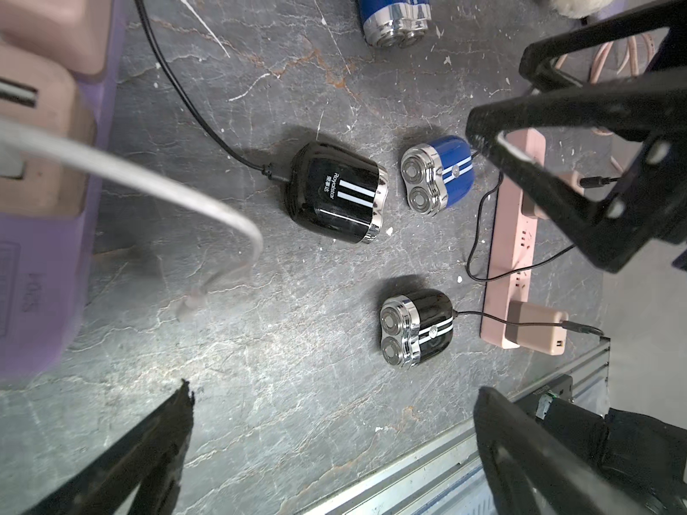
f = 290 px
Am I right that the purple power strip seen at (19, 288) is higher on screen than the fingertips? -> Yes
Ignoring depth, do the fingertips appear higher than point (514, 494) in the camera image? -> Yes
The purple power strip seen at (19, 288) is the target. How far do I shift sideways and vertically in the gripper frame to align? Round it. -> Left: 12 cm / up: 3 cm
